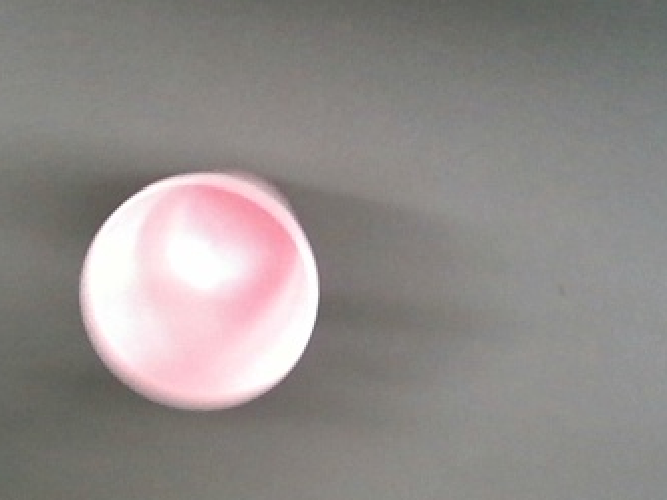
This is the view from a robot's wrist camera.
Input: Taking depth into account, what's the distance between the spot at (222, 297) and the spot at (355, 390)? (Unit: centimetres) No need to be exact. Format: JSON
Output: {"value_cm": 8}
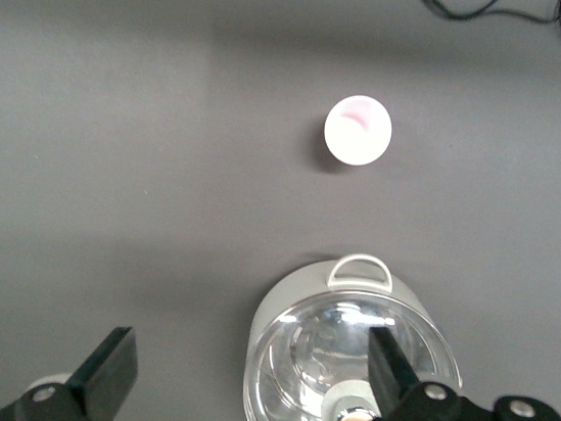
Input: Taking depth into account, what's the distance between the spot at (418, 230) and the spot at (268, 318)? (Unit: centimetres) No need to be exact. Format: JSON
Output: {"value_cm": 24}
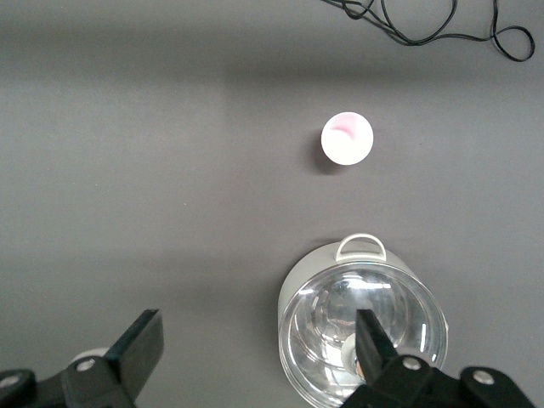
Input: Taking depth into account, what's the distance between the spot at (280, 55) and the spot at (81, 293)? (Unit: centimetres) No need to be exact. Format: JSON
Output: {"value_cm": 56}
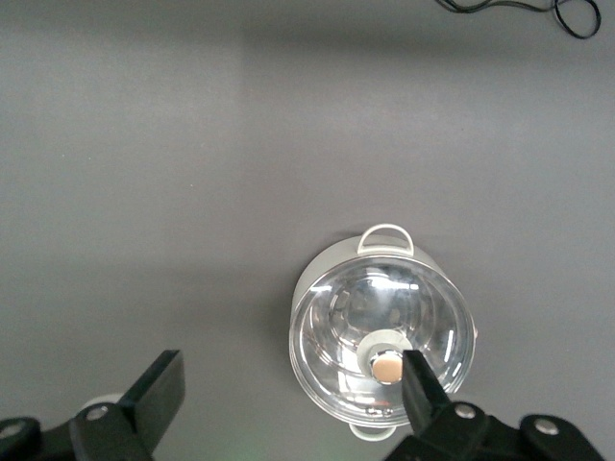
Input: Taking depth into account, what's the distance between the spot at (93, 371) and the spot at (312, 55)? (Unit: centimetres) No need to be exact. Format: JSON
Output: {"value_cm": 63}
